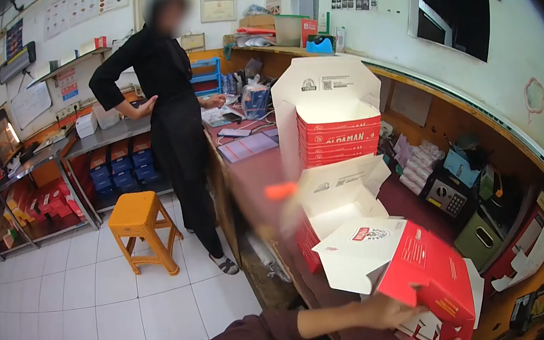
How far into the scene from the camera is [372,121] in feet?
1.38

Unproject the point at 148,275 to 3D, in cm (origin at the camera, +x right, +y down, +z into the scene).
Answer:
(-86.2, 72.2, 115.3)

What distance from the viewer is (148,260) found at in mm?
1042

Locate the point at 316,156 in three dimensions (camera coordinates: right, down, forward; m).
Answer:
(0.100, -0.031, 0.464)

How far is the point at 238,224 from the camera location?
1296 mm

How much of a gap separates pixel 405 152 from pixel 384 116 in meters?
0.24

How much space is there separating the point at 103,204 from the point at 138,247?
27.85 inches

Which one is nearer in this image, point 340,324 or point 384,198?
point 340,324

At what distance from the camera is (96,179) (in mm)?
1428

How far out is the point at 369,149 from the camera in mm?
459

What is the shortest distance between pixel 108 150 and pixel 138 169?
376 mm

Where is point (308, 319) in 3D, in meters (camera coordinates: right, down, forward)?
(0.061, 0.237, 0.273)

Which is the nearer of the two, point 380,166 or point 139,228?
point 380,166

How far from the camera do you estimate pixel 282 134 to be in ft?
1.75

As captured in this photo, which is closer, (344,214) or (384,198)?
(344,214)

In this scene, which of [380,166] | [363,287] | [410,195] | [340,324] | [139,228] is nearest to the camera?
[363,287]

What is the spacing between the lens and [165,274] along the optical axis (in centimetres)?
119.6

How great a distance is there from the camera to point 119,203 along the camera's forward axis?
3.342ft

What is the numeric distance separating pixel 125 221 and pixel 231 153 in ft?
2.40

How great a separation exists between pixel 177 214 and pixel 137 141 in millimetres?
772

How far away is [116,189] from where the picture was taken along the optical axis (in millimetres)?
1599

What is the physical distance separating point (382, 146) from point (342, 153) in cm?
54.7

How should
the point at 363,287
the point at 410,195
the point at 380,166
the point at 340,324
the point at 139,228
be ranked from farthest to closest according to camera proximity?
the point at 139,228, the point at 410,195, the point at 380,166, the point at 340,324, the point at 363,287
